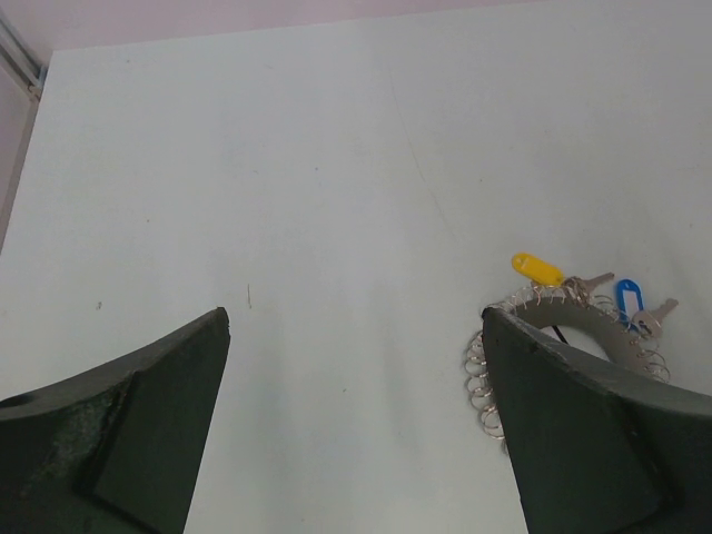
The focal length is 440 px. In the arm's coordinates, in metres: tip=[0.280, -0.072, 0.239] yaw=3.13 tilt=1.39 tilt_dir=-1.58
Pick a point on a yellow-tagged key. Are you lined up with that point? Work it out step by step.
Yellow-tagged key: at (540, 272)
Going straight down, the gripper lands at: (363, 428)
Offset right in the image ≈ 0.165 m
Offset up in the image ≈ 0.138 m
Image right, in the arm's axes = (cos(yaw), sin(yaw)) = (cos(3.13), sin(3.13)) = (-1.000, 0.012)
Image up, in the arm's axes = (-sin(yaw), cos(yaw)) = (-0.012, -1.000)
Move = offset right * image right + offset up * image up = 0.165 * (-1.000, 0.012) + 0.138 * (-0.012, -1.000) = (-0.167, -0.136) m
Goal = tip + move = (0.280, -0.072) + (-0.167, -0.136) = (0.113, -0.208) m
Length of the move = sqrt((-0.167)^2 + (-0.136)^2) = 0.215 m
Lined up (within 0.02 m)? 0.215 >= 0.02, so no
